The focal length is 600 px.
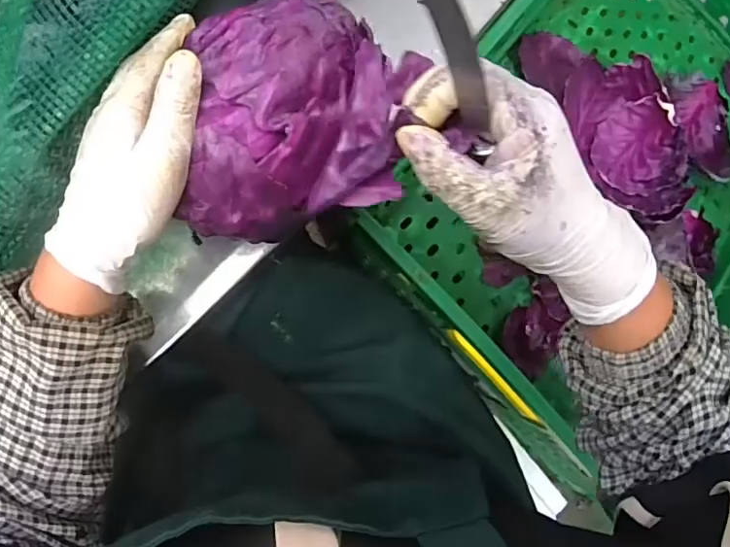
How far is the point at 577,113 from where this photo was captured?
64.0cm

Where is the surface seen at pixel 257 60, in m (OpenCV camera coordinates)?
(-0.049, -0.101, 0.266)

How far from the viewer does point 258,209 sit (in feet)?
0.958

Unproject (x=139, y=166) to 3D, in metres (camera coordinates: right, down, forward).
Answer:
(-0.104, -0.049, 0.258)

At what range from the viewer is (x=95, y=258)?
10.36 inches

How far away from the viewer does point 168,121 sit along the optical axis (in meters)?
0.257

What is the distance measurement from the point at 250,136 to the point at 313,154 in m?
0.035

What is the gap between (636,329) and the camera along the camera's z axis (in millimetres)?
286

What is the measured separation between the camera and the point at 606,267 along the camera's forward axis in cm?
26.2

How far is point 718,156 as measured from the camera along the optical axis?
27.06 inches

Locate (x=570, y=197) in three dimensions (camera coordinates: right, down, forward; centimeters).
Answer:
(9.1, -2.9, 24.9)

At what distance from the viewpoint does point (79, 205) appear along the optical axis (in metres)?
0.268

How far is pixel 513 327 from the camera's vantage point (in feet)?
2.137
